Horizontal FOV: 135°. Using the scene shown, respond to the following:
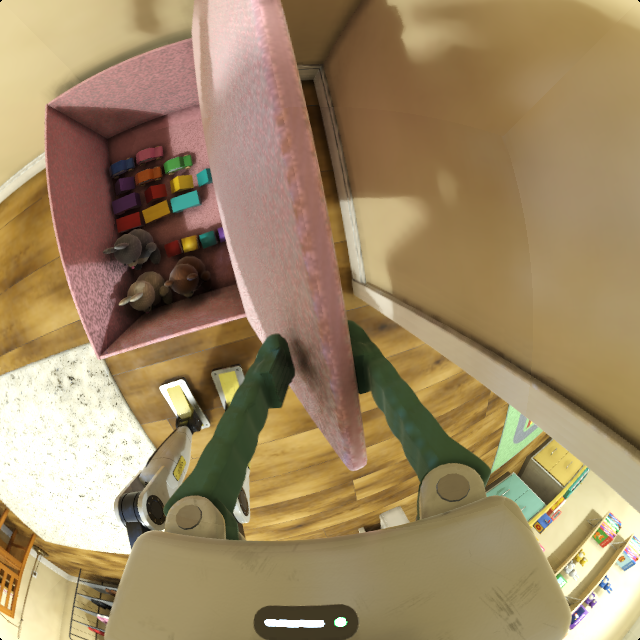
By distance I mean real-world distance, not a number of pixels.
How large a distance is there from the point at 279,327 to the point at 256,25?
0.643 feet

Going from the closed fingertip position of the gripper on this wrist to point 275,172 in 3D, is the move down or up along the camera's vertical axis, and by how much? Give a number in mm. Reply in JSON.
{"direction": "up", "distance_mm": 84}

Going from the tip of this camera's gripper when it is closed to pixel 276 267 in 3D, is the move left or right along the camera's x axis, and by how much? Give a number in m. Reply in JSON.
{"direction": "left", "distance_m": 0.022}

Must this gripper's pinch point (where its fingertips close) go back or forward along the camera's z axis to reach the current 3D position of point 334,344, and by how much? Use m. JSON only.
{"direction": "back", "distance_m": 0.053}

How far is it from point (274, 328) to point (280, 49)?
200 millimetres

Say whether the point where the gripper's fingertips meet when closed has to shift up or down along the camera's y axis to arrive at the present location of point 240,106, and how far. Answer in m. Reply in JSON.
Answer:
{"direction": "up", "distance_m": 0.148}

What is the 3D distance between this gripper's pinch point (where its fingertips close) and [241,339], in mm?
728

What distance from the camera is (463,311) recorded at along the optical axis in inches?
16.05

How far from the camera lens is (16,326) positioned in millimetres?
587

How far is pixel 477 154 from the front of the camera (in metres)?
0.268

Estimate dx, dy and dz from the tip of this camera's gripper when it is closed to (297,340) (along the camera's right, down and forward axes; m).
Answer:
(-0.010, -0.007, -0.010)

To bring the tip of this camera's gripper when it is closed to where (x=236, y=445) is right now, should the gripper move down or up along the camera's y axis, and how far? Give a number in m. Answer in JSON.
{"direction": "down", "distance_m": 0.031}

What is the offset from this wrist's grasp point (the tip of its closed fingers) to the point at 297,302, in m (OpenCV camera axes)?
(-0.008, -0.029, -0.038)

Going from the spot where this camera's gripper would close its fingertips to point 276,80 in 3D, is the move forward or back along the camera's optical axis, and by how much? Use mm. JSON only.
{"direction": "back", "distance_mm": 97}

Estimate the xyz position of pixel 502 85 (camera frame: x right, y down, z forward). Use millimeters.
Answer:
(208, -268, 176)

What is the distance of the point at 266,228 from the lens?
14.9cm

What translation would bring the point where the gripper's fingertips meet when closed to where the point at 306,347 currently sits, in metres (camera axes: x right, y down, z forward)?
(-0.004, -0.005, -0.025)

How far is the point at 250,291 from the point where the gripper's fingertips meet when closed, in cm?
16.2

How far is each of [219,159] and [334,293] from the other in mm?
246

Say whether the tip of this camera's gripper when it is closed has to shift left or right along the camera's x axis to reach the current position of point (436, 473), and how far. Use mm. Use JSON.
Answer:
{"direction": "right", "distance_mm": 36}
